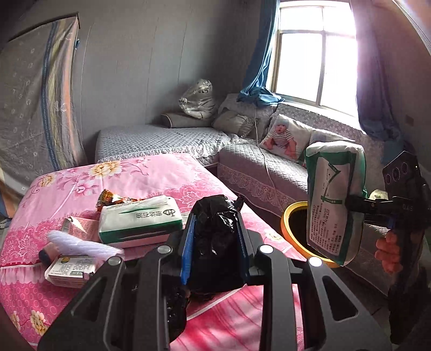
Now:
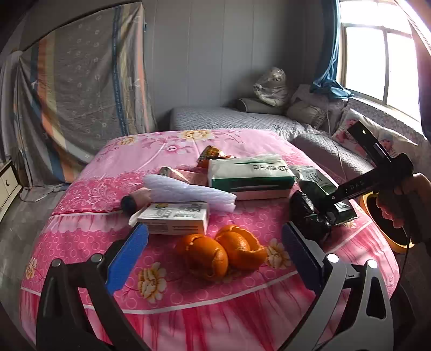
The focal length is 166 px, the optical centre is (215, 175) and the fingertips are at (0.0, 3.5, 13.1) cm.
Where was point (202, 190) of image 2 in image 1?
[89, 247]
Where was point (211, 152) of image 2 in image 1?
[106, 196]
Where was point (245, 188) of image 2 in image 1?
[131, 237]
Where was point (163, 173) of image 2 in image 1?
[65, 226]
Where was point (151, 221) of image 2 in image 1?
[57, 277]
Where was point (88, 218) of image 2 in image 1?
[22, 270]
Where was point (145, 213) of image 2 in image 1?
[54, 268]
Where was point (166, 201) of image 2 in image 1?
[69, 255]
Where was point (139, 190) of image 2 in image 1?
[49, 243]
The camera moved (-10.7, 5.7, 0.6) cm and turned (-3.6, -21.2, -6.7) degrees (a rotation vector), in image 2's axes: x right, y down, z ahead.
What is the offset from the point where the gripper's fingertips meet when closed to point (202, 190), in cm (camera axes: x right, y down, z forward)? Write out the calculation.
Match in image 1: (89, 247)
Lens distortion: too large to triangulate
Estimated depth ≈ 24.6 cm
Right of the camera = (x - centre x) × depth / focal length = (202 - 215) × 24.6 / 166 = -1.9 cm
Down from the camera = (y - centre y) × depth / focal length = (190 - 175) × 24.6 / 166 = 2.2 cm
From the fingertips = (right, down, depth) - fingertips = (-1.9, 2.2, 24.6) - (0.0, 3.5, 13.1) = (-1.9, -1.3, 11.5) cm
Would closing now pinch that exact spot? no
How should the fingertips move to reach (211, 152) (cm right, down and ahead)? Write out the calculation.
Match in image 1: (106, 196)
Lens distortion: too large to triangulate
Estimated depth ≈ 37.2 cm
Right of the camera ≈ -0.8 cm
Down from the camera ≈ -5.3 cm
From the fingertips = (right, down, depth) - fingertips = (-0.8, -5.3, 37.2) - (0.0, 3.5, 13.1) = (-0.8, -8.8, 24.1) cm
Would closing now pinch that exact spot? no
